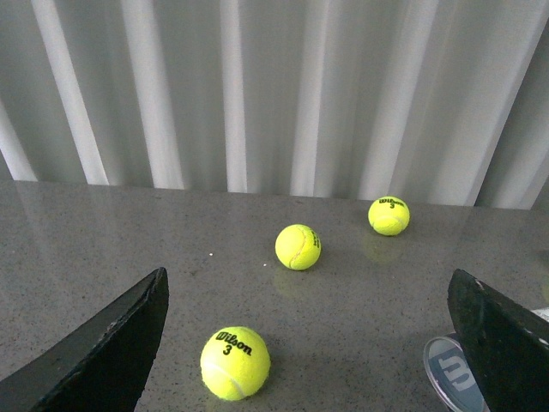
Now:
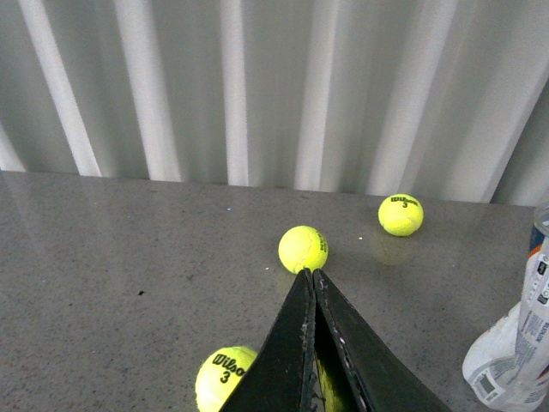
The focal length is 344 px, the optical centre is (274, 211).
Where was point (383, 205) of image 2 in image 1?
[373, 207]
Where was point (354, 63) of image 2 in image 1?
[343, 78]
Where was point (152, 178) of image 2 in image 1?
[156, 186]
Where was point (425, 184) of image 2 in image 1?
[412, 190]
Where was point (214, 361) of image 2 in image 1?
[217, 338]
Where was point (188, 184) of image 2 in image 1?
[190, 191]
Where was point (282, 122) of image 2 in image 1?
[278, 132]
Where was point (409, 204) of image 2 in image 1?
[396, 205]
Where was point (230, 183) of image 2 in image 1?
[229, 189]
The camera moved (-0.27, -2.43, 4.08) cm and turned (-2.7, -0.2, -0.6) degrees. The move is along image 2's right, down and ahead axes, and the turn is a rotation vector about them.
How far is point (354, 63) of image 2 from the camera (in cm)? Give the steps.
In image 1: (343, 78)
Lens distortion: small
Without the rotation = (343, 78) rotated by (2.7, 0.2, 0.6) degrees = (347, 60)
Parallax in x = 347 − 354 = -7 px, too small to triangulate
Depth ≈ 54.2 cm
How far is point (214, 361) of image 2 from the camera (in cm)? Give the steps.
In image 1: (217, 338)
Lens distortion: small
Without the rotation = (217, 338) rotated by (2.7, 0.2, 0.6) degrees = (218, 319)
Parallax in y = 319 − 361 = -42 px
Pixels from centre = 319 − 211 = 108 px
Depth = (focal length × move down − pixels from centre × move ahead) / parallax = (344 × (-2.43) − 108 × 4.08) / (-42) = (-835.92 − 440.64) / (-42) = -1276.56 / (-42) = 30.4 cm
